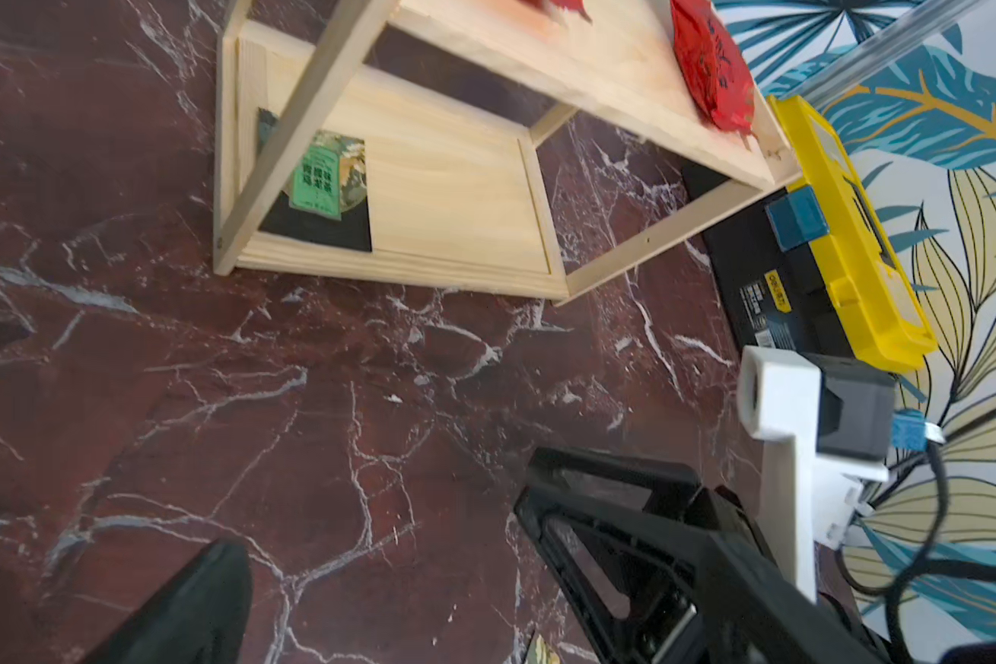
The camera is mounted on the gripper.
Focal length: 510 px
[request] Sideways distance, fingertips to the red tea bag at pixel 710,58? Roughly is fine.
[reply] right 0.14 metres
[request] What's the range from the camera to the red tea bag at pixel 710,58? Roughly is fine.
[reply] 0.31 metres
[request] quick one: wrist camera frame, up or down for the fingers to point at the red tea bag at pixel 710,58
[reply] up
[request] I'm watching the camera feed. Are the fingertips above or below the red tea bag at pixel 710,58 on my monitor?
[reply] below
